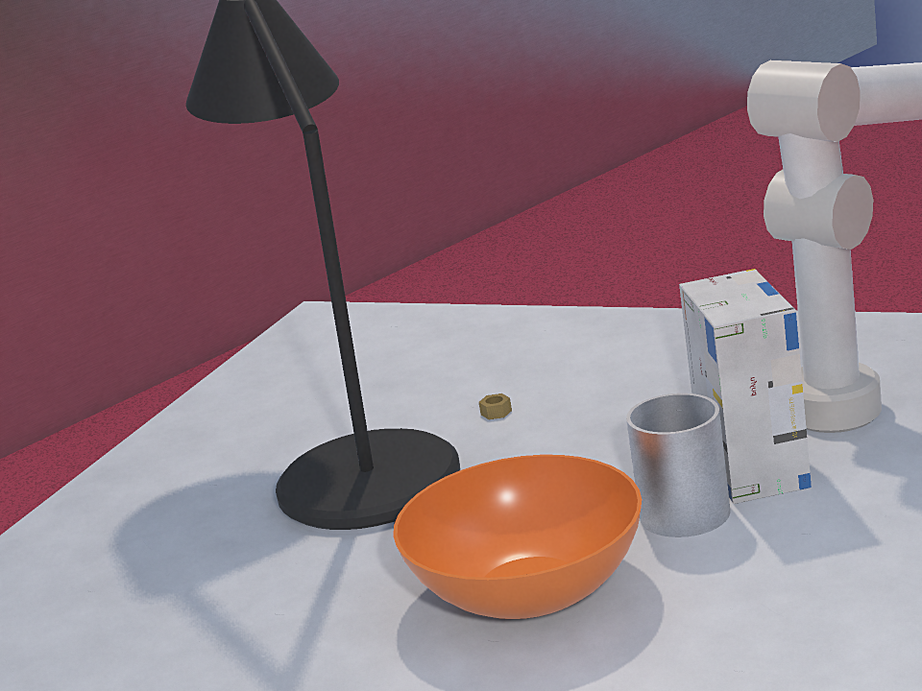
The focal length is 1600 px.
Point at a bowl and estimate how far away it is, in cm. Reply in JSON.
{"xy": [520, 534], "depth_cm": 124.5}
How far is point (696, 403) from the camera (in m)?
1.250
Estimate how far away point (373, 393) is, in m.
1.578
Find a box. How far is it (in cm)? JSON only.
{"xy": [749, 380], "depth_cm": 122.4}
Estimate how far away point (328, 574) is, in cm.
126.2
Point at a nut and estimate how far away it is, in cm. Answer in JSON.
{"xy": [495, 406], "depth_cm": 147.4}
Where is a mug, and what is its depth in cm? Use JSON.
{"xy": [679, 464], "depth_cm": 120.3}
